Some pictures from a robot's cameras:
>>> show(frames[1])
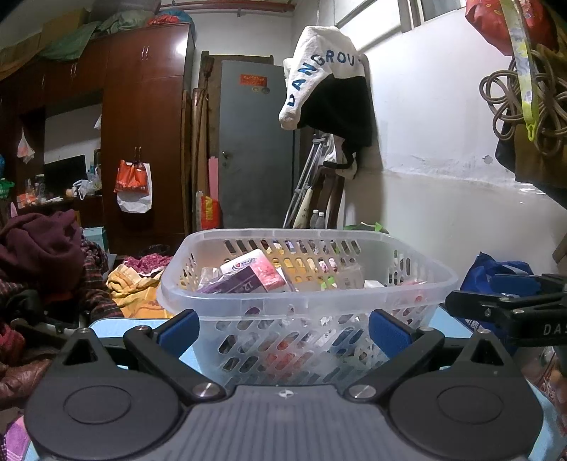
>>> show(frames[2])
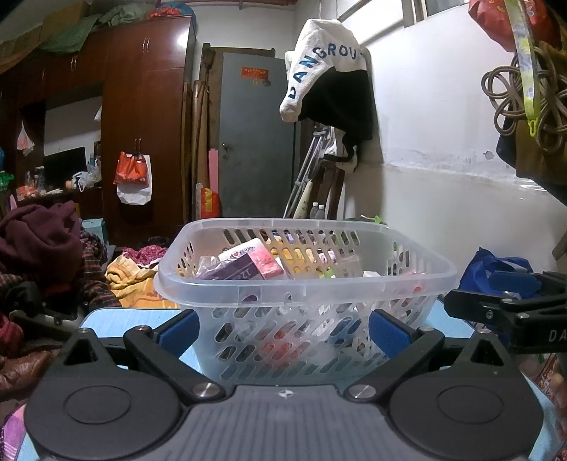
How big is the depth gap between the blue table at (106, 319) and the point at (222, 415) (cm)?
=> 25.8 centimeters
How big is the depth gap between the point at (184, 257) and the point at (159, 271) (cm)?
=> 6.9 centimeters
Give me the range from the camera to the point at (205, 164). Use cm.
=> 241.5 centimeters
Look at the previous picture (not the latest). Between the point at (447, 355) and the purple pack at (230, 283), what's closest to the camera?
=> the point at (447, 355)
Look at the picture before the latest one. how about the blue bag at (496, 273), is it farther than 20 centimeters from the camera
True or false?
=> true
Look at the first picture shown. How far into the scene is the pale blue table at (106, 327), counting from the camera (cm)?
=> 31.1 centimeters
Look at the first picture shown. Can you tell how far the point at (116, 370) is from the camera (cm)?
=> 6.0 centimeters
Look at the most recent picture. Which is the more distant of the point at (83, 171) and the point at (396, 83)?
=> the point at (83, 171)
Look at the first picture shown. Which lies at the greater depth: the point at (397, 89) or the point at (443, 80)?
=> the point at (397, 89)
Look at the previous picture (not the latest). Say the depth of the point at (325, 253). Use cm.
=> 37.2 centimeters
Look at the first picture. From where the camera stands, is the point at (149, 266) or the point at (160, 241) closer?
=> the point at (149, 266)
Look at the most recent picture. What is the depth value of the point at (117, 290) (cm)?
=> 89.6 centimeters
